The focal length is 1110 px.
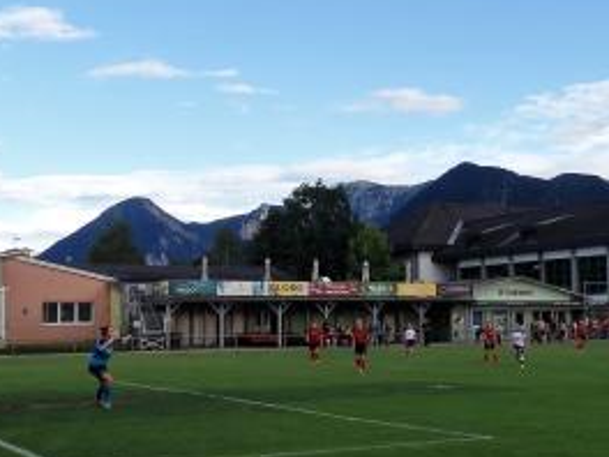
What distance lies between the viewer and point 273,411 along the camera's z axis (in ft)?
69.2

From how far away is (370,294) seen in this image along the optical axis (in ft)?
241

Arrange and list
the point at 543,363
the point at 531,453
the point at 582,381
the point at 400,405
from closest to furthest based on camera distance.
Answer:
1. the point at 531,453
2. the point at 400,405
3. the point at 582,381
4. the point at 543,363

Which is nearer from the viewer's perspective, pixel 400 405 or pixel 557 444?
pixel 557 444

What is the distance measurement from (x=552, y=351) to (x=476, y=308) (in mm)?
25918

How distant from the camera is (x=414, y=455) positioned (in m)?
14.4

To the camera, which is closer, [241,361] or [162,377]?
[162,377]

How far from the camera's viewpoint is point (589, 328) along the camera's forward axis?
77.6 metres

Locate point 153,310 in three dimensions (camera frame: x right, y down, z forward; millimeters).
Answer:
(-9521, 5170, 70439)

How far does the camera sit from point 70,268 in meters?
71.1

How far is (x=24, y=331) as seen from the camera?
68.0 metres

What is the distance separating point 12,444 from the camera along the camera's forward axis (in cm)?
1635

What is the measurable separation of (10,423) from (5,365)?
27241 mm

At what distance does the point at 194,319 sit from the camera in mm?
70992

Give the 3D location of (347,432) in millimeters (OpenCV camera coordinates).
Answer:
(668, 3172, 17274)

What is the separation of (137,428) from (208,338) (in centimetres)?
5274

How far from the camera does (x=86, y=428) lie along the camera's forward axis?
18477 millimetres

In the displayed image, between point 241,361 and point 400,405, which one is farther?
point 241,361

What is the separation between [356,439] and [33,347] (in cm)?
5191

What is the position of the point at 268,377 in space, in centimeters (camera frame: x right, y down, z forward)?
(-105, 442, 3304)

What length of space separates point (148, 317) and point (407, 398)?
48.1 metres

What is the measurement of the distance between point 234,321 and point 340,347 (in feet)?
31.9

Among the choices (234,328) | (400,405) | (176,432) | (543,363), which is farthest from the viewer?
(234,328)
